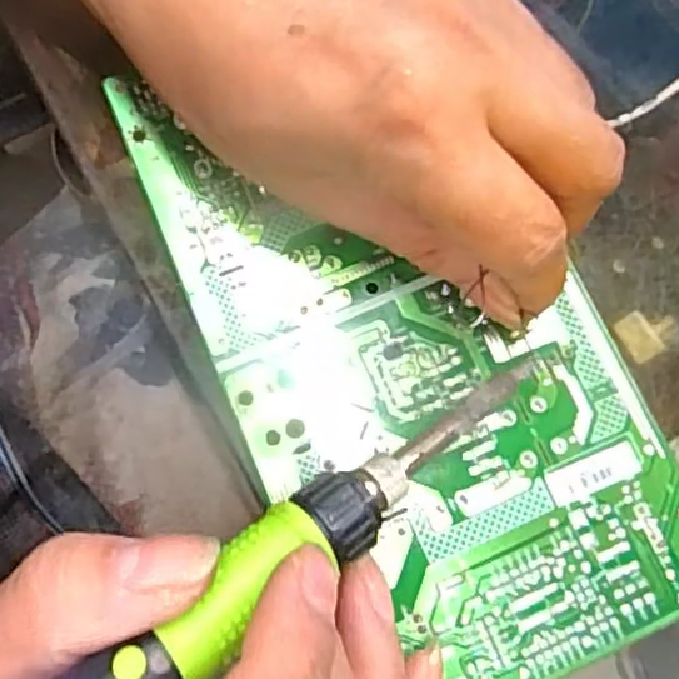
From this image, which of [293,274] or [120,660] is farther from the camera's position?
[293,274]

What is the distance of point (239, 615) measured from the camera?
0.172 metres

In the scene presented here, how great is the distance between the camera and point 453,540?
9.12 inches

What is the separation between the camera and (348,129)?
0.180 meters

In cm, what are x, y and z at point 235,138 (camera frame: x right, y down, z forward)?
(-2.6, -5.2, 20.2)

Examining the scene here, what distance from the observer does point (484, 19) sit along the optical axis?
0.608 feet

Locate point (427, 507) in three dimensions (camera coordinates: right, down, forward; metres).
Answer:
(0.025, 0.046, 0.233)

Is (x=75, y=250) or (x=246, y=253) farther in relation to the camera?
(x=75, y=250)

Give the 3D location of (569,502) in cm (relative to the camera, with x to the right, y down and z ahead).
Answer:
(6.6, 4.5, 23.5)

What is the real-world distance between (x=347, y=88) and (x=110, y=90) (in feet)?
0.353

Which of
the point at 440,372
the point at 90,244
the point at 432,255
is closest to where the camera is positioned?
the point at 432,255

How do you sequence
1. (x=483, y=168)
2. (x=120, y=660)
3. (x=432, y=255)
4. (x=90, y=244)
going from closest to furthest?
1. (x=120, y=660)
2. (x=483, y=168)
3. (x=432, y=255)
4. (x=90, y=244)

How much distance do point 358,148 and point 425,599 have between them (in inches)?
4.95

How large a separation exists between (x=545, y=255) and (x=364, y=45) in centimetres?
6.6

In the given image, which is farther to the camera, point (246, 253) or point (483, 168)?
point (246, 253)

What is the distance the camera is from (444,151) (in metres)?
0.180

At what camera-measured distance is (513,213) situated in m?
0.187

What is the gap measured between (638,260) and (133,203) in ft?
0.744

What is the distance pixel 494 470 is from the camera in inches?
9.29

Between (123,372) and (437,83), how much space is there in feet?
0.849

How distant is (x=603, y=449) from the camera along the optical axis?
0.779 feet

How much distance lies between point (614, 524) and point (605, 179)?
0.100 meters

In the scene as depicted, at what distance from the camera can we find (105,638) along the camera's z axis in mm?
162
